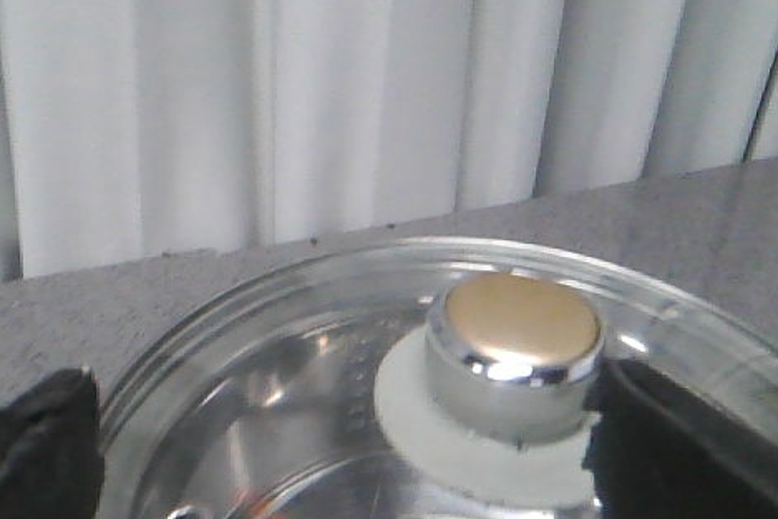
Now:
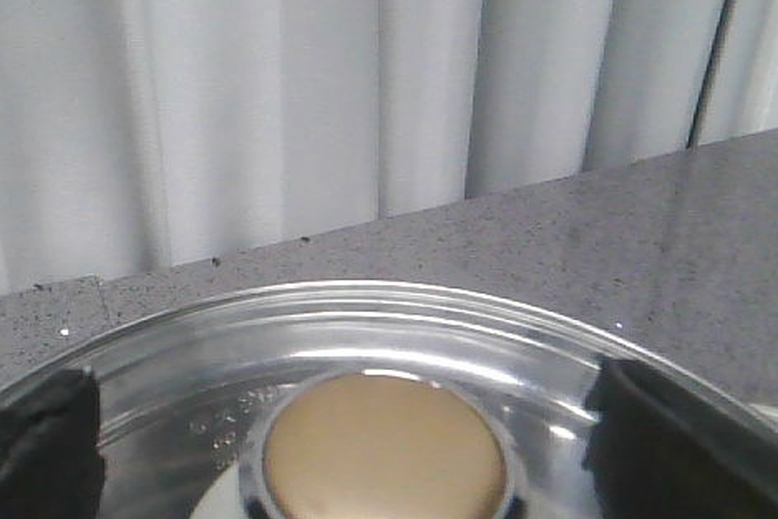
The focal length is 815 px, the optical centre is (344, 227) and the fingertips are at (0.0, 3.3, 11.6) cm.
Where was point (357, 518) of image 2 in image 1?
[505, 344]
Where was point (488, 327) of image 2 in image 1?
[565, 279]
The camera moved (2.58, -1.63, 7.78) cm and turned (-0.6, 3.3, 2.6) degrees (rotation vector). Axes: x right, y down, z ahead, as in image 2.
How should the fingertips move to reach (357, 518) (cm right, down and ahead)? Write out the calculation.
Match in image 1: (505, 344)
Lens distortion: small
Corrected for the turn = (505, 344) rotated by (0.6, -3.3, -2.6) degrees = (461, 328)
Parallax in y = 328 - 518 = -190 px
Pixels from centre = 328 - 227 = 101 px
Depth = (focal length * move down - pixels from centre * move ahead) / parallax = (815 * (-1.63) - 101 * 7.78) / (-190) = (-1328.45 - 785.78) / (-190) = -2114.23 / (-190) = 11.1 cm
Right of the camera = (x - centre x) * depth / focal length = (357 - 344) * 11.1 / 815 = 0.2 cm
Down from the camera = (y - centre y) * depth / focal length = (518 - 227) * 11.1 / 815 = 4.0 cm
From the fingertips = (right, down, depth) - fingertips = (0.2, 4.0, 11.1) - (0.0, 3.3, 11.6) = (0.2, 0.7, -0.5) cm
Is that point where the fingertips would close? yes
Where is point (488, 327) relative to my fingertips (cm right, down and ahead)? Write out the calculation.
Match in image 1: (565, 279)
Lens distortion: small
Corrected for the turn = (565, 279) rotated by (0.6, -3.3, -2.6) degrees = (517, 261)
Parallax in y = 261 - 327 = -66 px
Pixels from centre = 261 - 227 = 34 px
Depth = (focal length * move down - pixels from centre * move ahead) / parallax = (815 * (-1.63) - 34 * 7.78) / (-66) = (-1328.45 - 264.52) / (-66) = -1592.97 / (-66) = 24.1 cm
Right of the camera = (x - centre x) * depth / focal length = (488 - 344) * 24.1 / 815 = 4.3 cm
Down from the camera = (y - centre y) * depth / focal length = (327 - 227) * 24.1 / 815 = 3.0 cm
From the fingertips = (right, down, depth) - fingertips = (4.3, 3.0, 24.1) - (0.0, 3.3, 11.6) = (4.3, -0.3, 12.5) cm
Is that point where the fingertips would close? no
